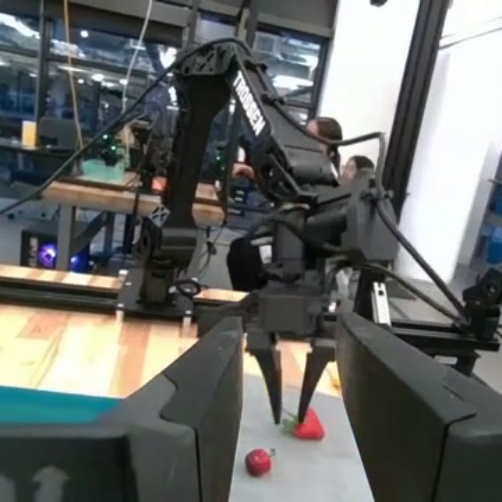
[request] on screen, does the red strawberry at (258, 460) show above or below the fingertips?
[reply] below
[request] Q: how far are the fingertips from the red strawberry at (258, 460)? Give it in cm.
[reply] 35.6
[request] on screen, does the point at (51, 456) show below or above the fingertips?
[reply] below
